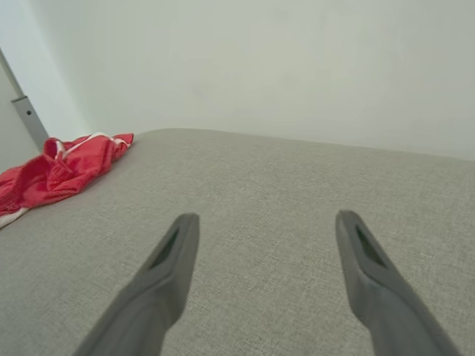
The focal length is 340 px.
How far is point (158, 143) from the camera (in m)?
0.54
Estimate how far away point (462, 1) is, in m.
0.42
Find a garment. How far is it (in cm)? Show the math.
Pixel: (41, 180)
Endpoints: (28, 160), (55, 203)
Apparent size = √((55 − 28)² + (203 − 160)²) = 51 px
Actual size ≈ 6.5 cm
Depth = focal length × actual size / apparent size = 340 × 6.5 / 51 = 43.3 cm
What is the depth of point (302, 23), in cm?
54.3
